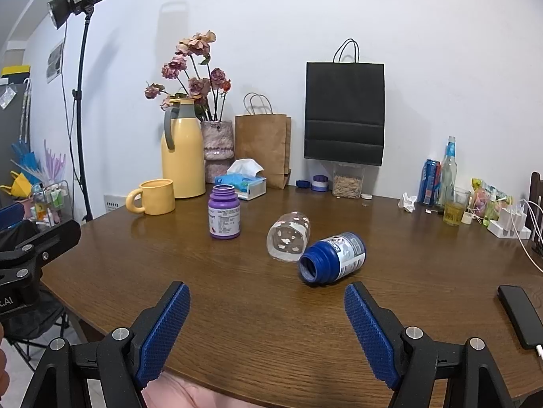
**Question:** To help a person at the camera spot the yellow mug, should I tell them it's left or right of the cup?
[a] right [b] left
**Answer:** b

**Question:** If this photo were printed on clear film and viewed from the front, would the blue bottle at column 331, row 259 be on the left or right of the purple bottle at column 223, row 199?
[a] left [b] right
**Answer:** b

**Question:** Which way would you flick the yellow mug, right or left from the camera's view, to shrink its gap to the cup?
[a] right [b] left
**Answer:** a

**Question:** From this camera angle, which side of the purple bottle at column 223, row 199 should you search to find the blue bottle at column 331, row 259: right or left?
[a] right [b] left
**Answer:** a

